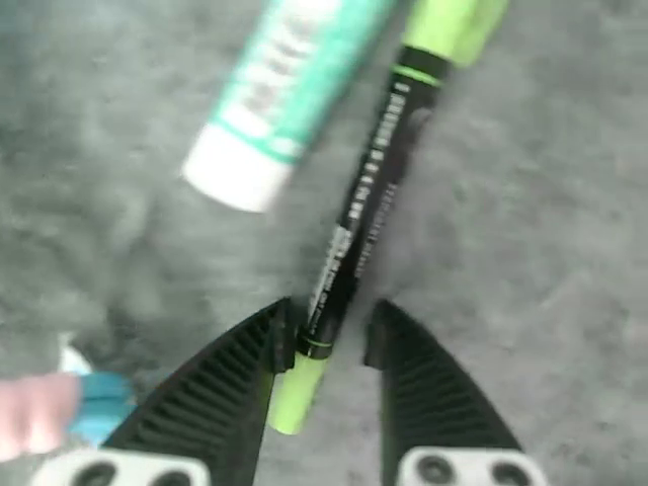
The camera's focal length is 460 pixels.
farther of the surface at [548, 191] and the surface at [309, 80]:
the surface at [548, 191]
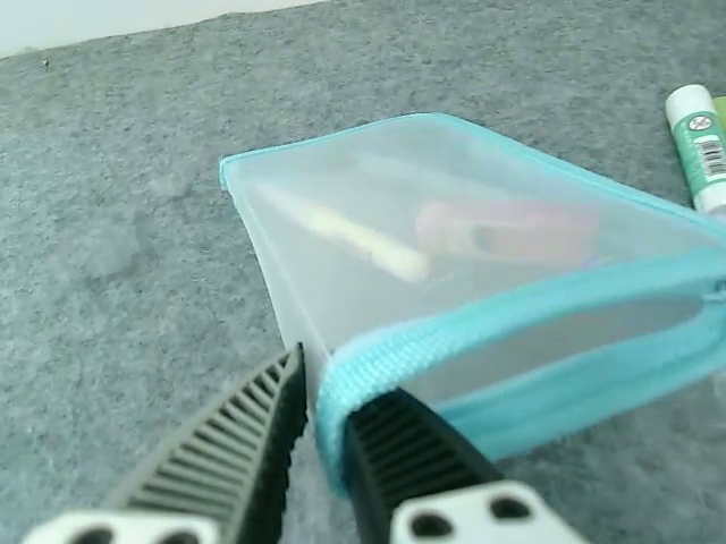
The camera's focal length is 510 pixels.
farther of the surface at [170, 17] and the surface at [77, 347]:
the surface at [170, 17]
